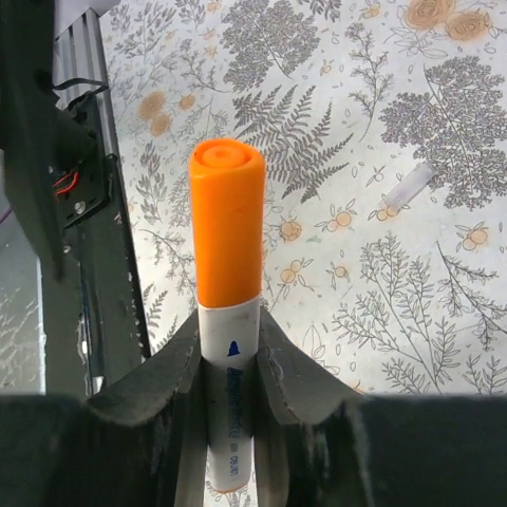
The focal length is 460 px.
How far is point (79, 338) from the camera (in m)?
0.44
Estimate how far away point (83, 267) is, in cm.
48.4
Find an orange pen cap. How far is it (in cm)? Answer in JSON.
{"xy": [227, 168], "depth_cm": 8.4}
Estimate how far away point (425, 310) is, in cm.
29.6
